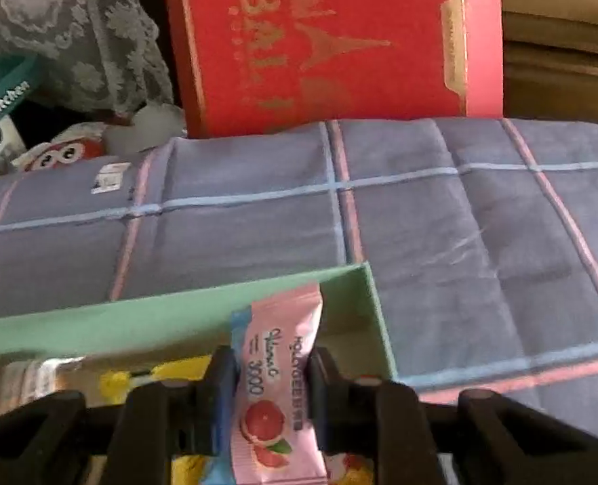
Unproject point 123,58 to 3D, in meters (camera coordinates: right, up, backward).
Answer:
(-0.310, 0.330, -0.821)

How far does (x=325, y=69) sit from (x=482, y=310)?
299mm

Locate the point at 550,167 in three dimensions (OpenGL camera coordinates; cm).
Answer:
(19.8, 5.8, -35.9)

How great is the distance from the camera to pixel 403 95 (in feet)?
1.552

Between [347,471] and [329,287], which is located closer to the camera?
[347,471]

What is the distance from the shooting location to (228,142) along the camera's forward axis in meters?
0.426

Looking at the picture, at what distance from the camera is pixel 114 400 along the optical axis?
9.79 inches

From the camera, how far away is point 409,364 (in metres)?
0.264

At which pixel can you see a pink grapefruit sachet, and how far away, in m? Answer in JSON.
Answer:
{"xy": [276, 373], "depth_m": 0.134}

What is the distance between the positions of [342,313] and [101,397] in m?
0.142

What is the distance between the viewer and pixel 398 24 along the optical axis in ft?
1.446

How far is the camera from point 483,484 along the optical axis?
0.069 m

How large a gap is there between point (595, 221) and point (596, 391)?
5.36 inches

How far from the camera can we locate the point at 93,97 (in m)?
0.924

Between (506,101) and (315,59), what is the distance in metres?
0.233

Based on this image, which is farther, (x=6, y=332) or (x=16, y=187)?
(x=16, y=187)

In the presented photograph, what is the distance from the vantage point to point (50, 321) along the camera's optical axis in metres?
0.252

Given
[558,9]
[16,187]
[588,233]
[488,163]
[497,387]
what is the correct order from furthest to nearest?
[558,9] > [16,187] > [488,163] > [588,233] > [497,387]
